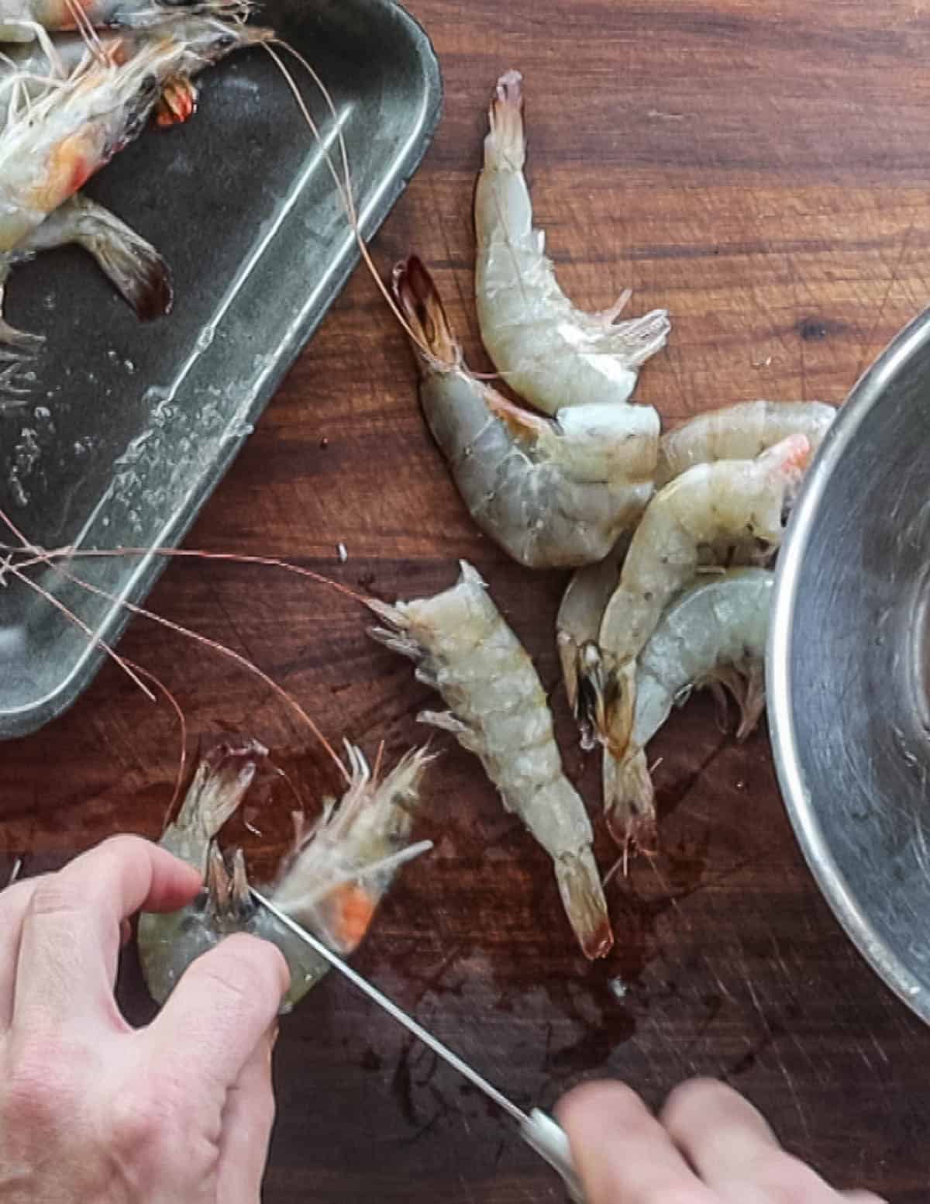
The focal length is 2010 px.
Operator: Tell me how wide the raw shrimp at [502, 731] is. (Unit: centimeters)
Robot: 2.1 centimeters
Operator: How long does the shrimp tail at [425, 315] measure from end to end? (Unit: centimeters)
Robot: 2.8 centimeters
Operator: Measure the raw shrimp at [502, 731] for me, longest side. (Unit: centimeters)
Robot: 9.2 centimeters
